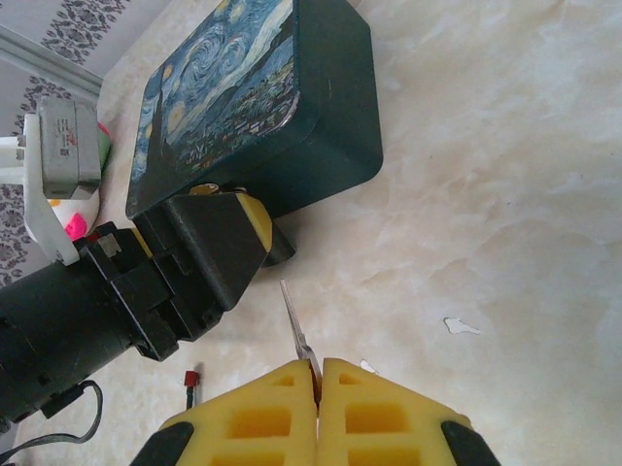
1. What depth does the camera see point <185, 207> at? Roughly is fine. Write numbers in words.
Eighteen centimetres.
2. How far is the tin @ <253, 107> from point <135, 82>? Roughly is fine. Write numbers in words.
Fifty-one centimetres.
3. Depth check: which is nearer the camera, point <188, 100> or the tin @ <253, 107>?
The tin @ <253, 107>.
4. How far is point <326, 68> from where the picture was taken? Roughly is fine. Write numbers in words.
Nineteen centimetres.
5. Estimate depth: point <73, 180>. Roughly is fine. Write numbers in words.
Seventeen centimetres.
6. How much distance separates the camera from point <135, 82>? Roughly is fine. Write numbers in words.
Fifty-nine centimetres.
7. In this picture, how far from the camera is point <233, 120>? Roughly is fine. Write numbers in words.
Twenty centimetres.
